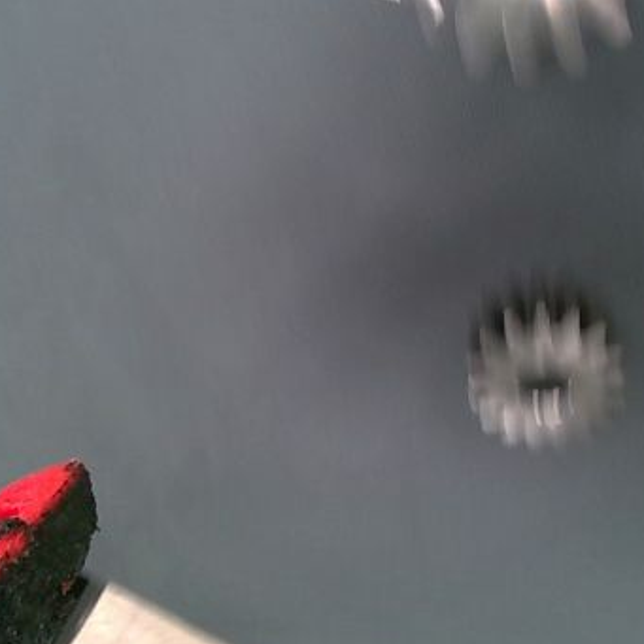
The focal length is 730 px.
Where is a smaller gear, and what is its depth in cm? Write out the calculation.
Pixel: (544, 382)
Edge pixels: (469, 383), (617, 356)
Size in pixels = sqrt((617 - 469)**2 + (383 - 356)**2) = 150 px
True size ~ 4.4 cm
Distance from the camera = focal length * true size / size in pixels = 730 * 4.4 / 150 = 21.4 cm
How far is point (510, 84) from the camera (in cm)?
17.8
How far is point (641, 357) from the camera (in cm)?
21.0
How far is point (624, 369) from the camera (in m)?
0.212
